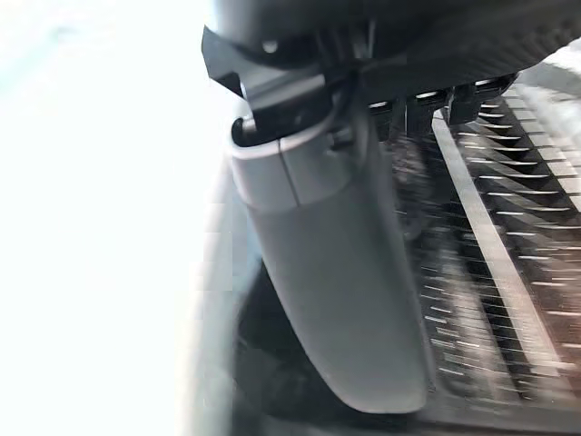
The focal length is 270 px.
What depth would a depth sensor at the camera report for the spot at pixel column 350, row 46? About 3.6 cm.
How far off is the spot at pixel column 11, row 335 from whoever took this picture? About 15.1 cm.
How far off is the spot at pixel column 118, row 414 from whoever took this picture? About 12.5 cm.
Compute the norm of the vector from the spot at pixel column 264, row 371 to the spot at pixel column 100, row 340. About 10.6 cm.
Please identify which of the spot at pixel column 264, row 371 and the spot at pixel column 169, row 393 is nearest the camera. The spot at pixel column 264, row 371.
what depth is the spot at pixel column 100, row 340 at About 14.7 cm.
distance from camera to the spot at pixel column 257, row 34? About 3.4 cm.
